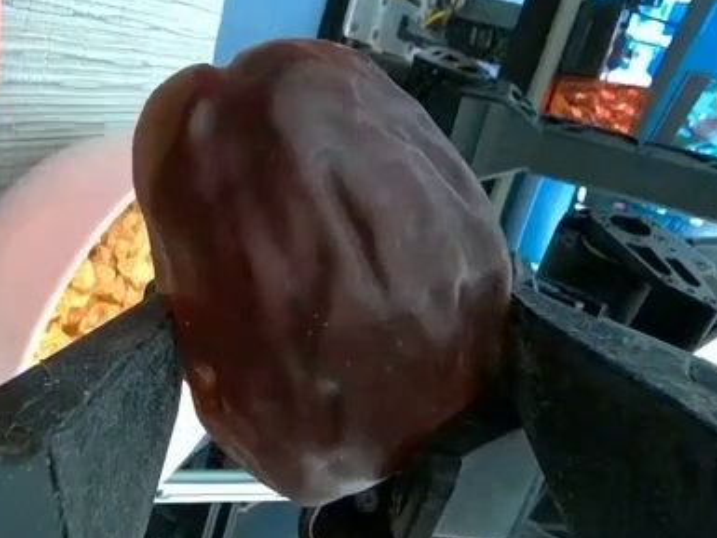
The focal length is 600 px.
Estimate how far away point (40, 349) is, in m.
0.23
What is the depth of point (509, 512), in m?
0.11
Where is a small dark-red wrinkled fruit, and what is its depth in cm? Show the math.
Location: (330, 248)
Edges: (261, 45), (396, 469)
Apparent size = sqrt((396 - 261)**2 + (469 - 45)**2) = 445 px
True size ~ 7.2 cm
Depth = focal length * true size / apparent size = 600 * 7.2 / 445 = 9.7 cm
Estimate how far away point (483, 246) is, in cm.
10.0
